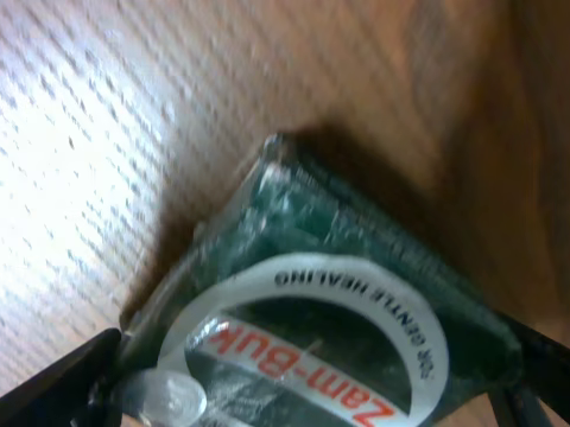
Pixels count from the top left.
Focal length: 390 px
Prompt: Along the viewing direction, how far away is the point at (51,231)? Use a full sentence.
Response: From the viewpoint of this photo, the point at (51,231) is 86 millimeters away.

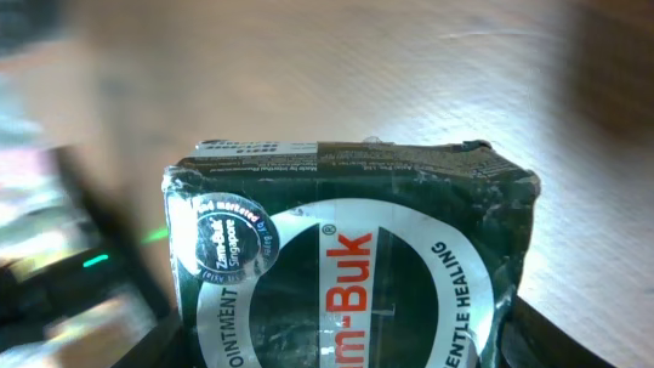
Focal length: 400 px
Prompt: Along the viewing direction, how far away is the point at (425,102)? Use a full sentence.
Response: From the viewpoint of this photo, the point at (425,102) is 156 millimeters away.

